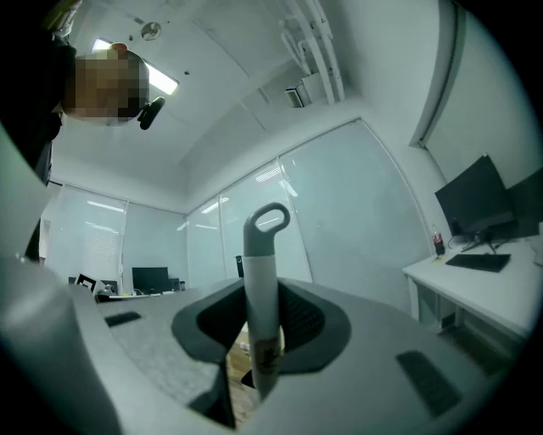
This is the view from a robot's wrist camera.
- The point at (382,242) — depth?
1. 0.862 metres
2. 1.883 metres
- 1.
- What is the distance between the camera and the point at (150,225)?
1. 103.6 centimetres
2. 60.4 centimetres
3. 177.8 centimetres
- 3.
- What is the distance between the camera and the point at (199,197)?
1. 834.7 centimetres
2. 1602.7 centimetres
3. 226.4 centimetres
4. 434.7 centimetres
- 3.
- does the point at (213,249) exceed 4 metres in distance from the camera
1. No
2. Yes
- 1.
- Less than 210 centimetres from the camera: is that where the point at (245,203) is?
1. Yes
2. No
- 1.
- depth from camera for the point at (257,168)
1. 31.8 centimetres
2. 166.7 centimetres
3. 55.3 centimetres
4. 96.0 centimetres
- 2.
